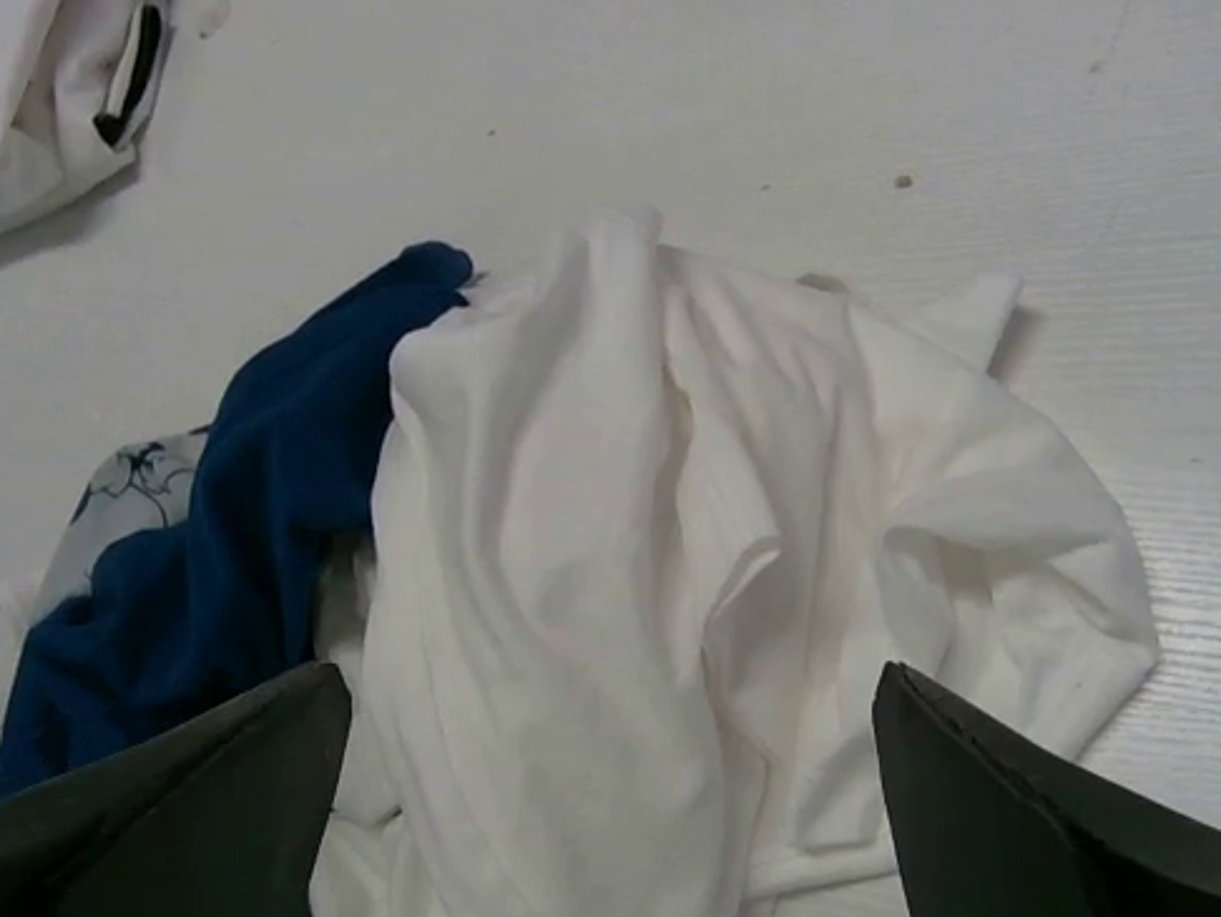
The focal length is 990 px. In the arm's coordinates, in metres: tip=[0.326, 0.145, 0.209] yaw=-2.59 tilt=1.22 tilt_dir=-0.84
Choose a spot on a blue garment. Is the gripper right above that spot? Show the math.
Blue garment: pixel (194, 611)
Going straight down, the gripper lands at: (903, 786)
Gap right in the image ≈ -0.204 m
Gap up in the image ≈ 0.054 m
Image right, in the arm's axes = (cos(yaw), sin(yaw)) = (cos(-2.59), sin(-2.59)) = (-0.852, -0.524)
Image up, in the arm's axes = (-sin(yaw), cos(yaw)) = (0.524, -0.852)
Move = gap right × image right + gap up × image up = -0.204 × (-0.852, -0.524) + 0.054 × (0.524, -0.852) = (0.202, 0.061) m
Target = tip + move = (0.326, 0.145) + (0.202, 0.061) = (0.528, 0.206) m
Length of the move = √(0.202² + 0.061²) = 0.211 m
Lined up (within 0.02 m)? 0.211 ≥ 0.02, so no
